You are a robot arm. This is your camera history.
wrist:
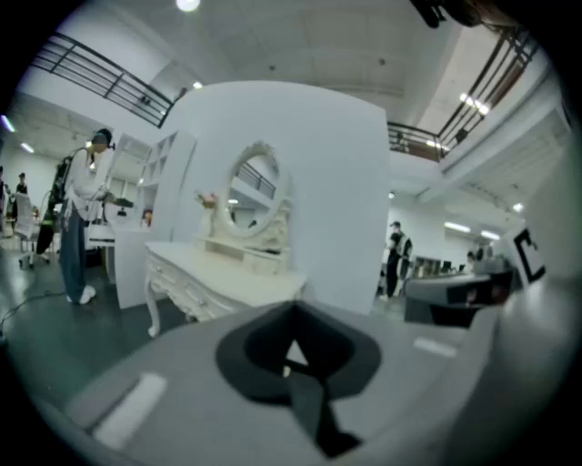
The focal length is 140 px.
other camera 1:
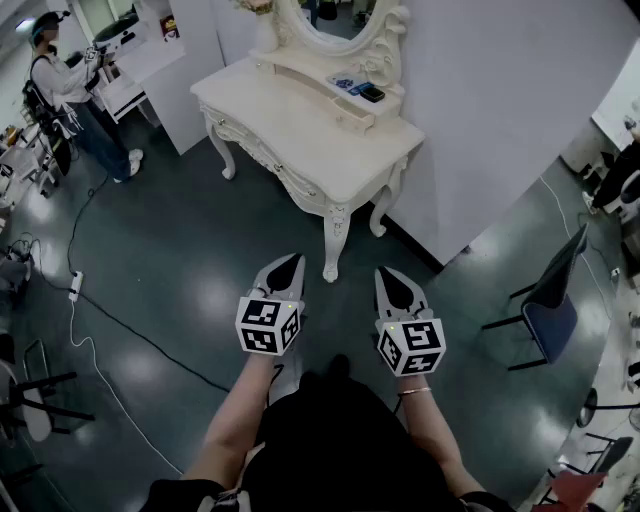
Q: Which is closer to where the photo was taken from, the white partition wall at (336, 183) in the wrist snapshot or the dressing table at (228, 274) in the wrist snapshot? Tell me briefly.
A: The dressing table sits closer.
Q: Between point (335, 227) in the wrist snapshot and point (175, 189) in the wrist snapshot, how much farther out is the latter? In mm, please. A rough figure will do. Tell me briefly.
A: By about 417 millimetres.
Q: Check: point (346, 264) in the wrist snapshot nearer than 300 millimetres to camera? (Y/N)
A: N
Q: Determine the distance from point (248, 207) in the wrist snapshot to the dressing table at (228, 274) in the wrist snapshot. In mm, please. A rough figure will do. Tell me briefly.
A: Estimated: 574 millimetres.
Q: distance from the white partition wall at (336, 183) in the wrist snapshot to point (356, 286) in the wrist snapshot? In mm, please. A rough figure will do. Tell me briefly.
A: About 615 millimetres, straight-line.
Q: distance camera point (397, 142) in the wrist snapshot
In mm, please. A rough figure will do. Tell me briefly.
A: Its depth is about 2063 millimetres.
